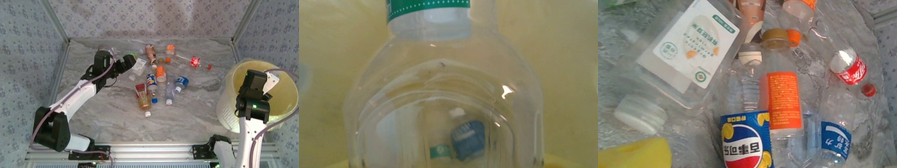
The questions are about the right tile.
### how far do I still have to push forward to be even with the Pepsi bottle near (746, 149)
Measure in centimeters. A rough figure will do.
approximately 12 centimeters

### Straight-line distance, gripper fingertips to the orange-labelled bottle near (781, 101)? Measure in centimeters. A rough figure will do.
approximately 22 centimeters

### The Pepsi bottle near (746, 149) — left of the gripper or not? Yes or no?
yes

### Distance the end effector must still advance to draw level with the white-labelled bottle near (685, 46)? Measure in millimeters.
approximately 148 millimeters

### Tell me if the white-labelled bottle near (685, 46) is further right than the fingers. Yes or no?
no

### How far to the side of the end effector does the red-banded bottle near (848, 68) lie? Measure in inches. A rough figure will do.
right 5 inches

